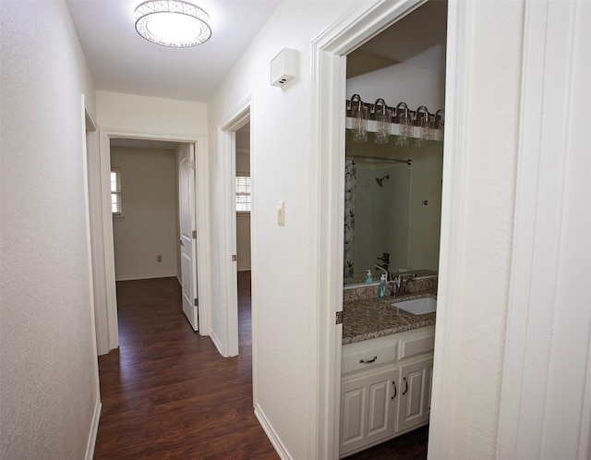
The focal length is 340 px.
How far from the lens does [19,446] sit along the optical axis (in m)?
0.90

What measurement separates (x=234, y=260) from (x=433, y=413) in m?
2.31

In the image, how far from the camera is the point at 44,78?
1289 mm

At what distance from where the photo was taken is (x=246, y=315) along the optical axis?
4.30m

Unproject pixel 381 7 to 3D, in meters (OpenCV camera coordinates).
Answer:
(0.27, -0.70, 1.08)

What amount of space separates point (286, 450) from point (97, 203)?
101 inches

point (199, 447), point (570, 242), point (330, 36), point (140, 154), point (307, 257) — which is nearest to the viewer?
point (570, 242)

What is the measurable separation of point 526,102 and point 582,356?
477 millimetres

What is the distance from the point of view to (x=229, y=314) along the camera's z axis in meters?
3.09

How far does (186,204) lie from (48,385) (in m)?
2.90

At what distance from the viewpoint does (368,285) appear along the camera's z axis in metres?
2.32

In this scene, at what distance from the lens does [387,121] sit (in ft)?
7.61

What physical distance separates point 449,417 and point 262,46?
202 centimetres

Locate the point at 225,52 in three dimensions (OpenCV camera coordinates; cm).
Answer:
(-47, -120, 233)

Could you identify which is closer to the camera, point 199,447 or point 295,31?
point 295,31

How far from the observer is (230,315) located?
310cm

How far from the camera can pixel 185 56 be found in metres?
2.39

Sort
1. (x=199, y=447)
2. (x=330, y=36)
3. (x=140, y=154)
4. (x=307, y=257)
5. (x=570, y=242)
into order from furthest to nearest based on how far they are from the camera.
(x=140, y=154), (x=199, y=447), (x=307, y=257), (x=330, y=36), (x=570, y=242)

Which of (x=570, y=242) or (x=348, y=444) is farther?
(x=348, y=444)

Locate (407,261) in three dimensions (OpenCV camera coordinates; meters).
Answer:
(0.91, 0.26, 2.79)

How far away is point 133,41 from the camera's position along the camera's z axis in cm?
216

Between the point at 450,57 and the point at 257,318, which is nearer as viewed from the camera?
the point at 450,57

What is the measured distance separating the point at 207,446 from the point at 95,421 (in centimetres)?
74
